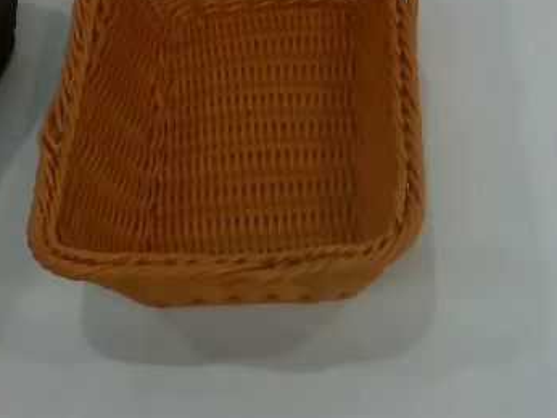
Question: How much is the distance from the brown basket at x=235, y=90 to the point at x=480, y=44? Use m. Tell me briefly. Not visible? Then just say "absent".
Answer: About 0.155 m apart.

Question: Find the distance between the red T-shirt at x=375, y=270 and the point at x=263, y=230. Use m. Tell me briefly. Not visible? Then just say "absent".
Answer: absent

